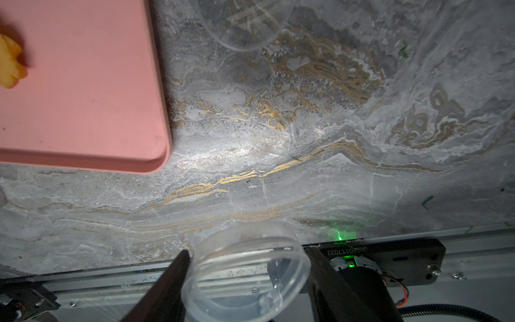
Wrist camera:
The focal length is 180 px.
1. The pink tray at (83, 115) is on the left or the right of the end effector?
left
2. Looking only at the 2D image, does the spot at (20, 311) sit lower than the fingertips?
yes
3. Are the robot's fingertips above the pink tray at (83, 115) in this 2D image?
no
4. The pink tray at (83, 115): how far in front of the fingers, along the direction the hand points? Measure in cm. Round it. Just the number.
10
